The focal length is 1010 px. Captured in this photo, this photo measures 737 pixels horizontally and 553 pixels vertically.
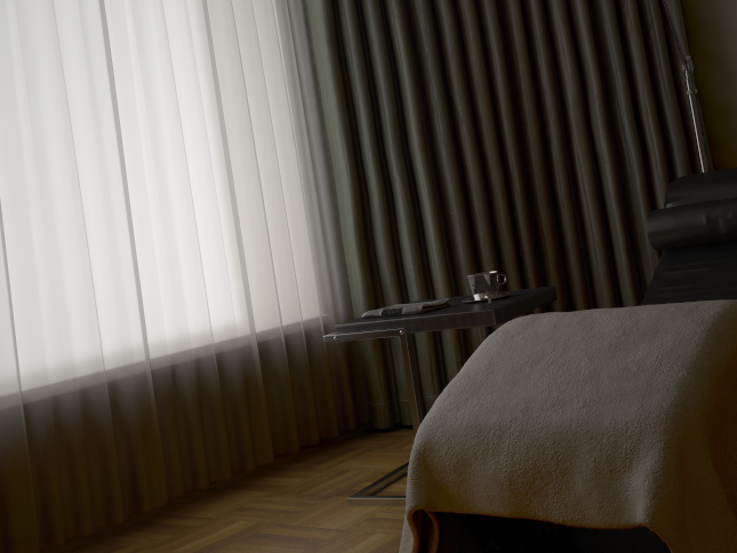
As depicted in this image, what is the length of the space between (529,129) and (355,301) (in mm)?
977

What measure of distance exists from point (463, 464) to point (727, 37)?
2.77m

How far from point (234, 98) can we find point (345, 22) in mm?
586

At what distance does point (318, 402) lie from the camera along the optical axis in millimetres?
3856

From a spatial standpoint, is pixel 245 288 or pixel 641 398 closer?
pixel 641 398

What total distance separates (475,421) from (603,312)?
1.48 feet

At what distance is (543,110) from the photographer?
4059 millimetres

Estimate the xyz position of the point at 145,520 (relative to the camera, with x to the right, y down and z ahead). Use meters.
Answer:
(-0.69, 0.75, 3.24)

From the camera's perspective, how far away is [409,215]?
3.92m

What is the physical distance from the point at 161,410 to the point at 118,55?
115cm

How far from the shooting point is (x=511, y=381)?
2.21 m

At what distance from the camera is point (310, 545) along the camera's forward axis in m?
2.71

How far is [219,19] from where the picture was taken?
361 centimetres

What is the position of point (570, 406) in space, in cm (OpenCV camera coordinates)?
(40, 25, 204)

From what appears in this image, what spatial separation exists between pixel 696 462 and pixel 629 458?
0.39 ft

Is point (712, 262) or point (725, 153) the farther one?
point (725, 153)

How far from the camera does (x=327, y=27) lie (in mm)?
3867

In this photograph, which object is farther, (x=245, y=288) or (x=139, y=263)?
(x=245, y=288)

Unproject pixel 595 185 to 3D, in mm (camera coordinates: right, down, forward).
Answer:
(921, -367, 4069)

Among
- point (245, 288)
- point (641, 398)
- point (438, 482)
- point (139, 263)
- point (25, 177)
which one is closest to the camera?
point (641, 398)

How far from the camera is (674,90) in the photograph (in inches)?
159

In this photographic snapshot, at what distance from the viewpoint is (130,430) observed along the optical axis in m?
3.16

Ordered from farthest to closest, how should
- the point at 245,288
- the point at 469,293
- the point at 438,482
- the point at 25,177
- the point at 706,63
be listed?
the point at 706,63
the point at 469,293
the point at 245,288
the point at 25,177
the point at 438,482
